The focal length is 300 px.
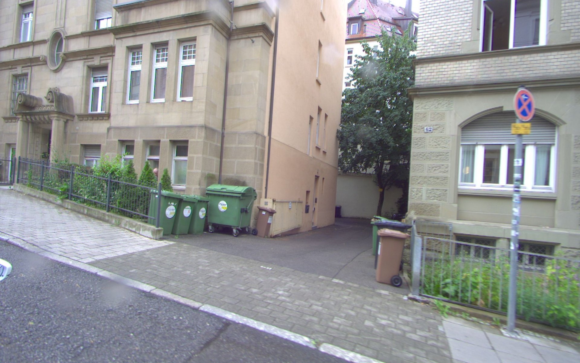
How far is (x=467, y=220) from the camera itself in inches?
296

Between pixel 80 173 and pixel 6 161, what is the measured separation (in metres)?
8.50

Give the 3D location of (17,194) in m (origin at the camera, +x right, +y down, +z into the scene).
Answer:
(-9.51, 0.16, 10.33)

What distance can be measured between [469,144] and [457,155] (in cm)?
48

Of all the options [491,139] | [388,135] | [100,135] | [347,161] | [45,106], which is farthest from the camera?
[347,161]

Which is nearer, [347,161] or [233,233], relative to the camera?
[233,233]

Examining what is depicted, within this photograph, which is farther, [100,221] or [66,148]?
[66,148]

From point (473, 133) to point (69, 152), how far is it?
14905 millimetres

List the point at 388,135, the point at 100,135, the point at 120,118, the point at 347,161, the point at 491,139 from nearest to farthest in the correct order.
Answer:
the point at 491,139 < the point at 120,118 < the point at 100,135 < the point at 388,135 < the point at 347,161

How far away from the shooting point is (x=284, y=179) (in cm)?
1196

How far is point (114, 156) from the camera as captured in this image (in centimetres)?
1034

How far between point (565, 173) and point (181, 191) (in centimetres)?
998

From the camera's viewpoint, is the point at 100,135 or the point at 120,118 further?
the point at 100,135

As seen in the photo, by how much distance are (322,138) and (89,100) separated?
1119cm

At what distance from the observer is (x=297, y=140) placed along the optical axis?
13.3 metres

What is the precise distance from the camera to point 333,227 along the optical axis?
18637 mm

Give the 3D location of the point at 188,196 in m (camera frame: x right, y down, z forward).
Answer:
(-2.91, 0.19, 8.42)

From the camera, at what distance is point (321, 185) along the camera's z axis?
17135 millimetres

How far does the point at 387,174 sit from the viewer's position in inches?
1042

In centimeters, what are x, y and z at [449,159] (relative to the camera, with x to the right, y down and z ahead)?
(406, -75, 763)

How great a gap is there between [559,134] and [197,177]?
9.45m

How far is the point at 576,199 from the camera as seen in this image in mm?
6657

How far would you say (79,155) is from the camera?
40.7 ft
